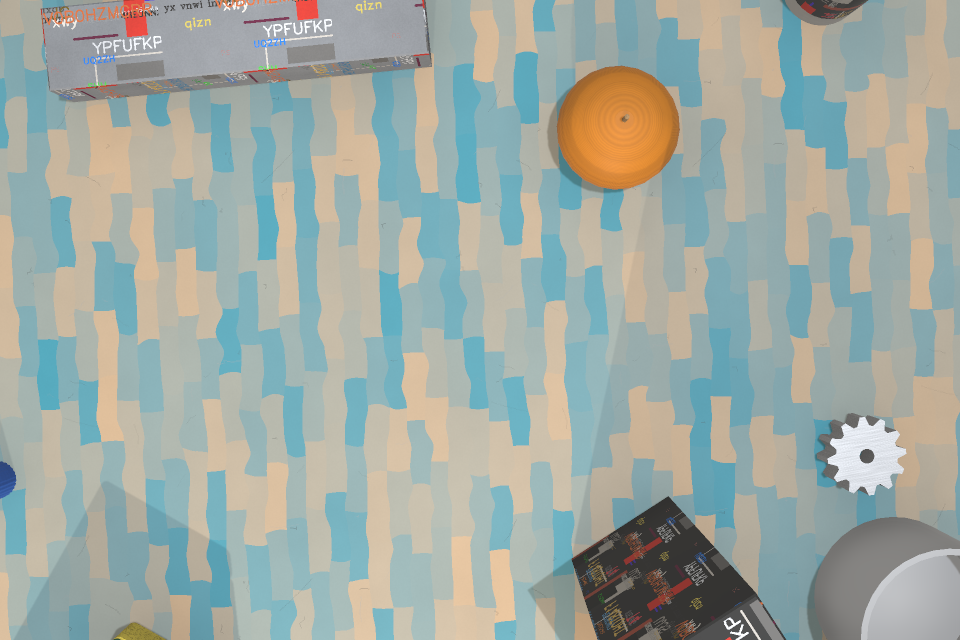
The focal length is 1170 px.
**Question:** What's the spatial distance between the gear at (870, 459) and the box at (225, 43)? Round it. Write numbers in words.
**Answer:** forty centimetres

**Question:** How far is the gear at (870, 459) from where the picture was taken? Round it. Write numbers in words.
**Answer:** sixty-one centimetres

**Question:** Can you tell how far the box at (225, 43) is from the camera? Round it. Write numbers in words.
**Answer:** fifty-nine centimetres

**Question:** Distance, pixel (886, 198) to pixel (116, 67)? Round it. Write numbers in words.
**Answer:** forty-one centimetres

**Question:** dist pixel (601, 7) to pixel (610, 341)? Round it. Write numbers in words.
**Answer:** eighteen centimetres

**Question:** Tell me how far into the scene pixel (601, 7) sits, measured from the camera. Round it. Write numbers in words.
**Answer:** sixty-two centimetres

